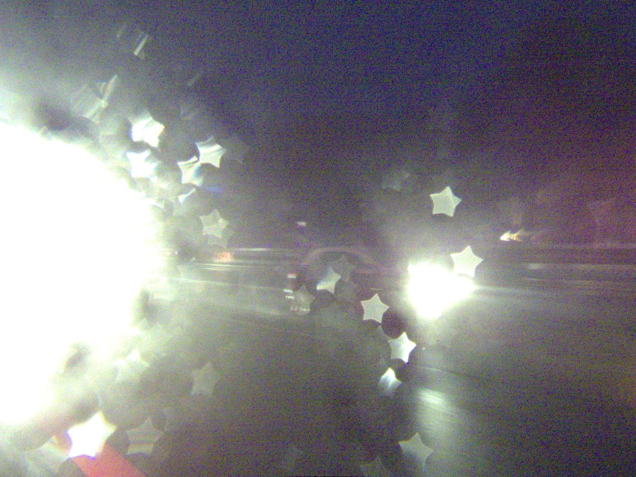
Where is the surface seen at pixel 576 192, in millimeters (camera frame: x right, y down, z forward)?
(22323, -3894, 33797)

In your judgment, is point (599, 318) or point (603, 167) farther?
point (603, 167)

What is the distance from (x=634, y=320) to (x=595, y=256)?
3.00m

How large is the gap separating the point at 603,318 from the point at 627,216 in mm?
20605

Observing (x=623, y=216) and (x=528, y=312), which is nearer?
(x=528, y=312)

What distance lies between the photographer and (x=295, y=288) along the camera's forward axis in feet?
26.5

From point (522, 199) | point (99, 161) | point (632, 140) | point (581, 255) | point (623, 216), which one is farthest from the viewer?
point (522, 199)

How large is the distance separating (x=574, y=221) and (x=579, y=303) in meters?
23.8

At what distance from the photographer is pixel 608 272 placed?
790 cm

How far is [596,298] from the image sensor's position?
8200 mm

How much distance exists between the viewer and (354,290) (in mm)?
7420

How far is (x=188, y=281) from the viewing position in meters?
17.6

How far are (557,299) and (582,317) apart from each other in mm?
1017

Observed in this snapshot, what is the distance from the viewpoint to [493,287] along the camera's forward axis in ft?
30.2

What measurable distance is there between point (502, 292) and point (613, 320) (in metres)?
2.36

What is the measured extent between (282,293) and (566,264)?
615 centimetres

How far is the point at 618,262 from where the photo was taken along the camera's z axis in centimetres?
954

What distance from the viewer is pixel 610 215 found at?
2757 cm

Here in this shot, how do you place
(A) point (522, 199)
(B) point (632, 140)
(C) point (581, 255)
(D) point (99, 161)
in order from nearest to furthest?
(D) point (99, 161) → (C) point (581, 255) → (B) point (632, 140) → (A) point (522, 199)

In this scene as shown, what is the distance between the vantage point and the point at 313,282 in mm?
7743

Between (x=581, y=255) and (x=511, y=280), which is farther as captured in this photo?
(x=581, y=255)

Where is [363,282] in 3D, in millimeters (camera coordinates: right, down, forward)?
(888, 839, 7699)

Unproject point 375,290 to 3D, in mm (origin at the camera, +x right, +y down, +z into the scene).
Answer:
(1108, 976, 7676)
